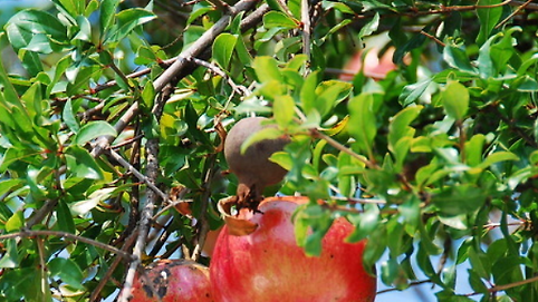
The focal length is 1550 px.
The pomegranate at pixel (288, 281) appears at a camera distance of 85 cm.
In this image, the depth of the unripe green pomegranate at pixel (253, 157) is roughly 86 cm.
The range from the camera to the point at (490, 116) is 91 cm.
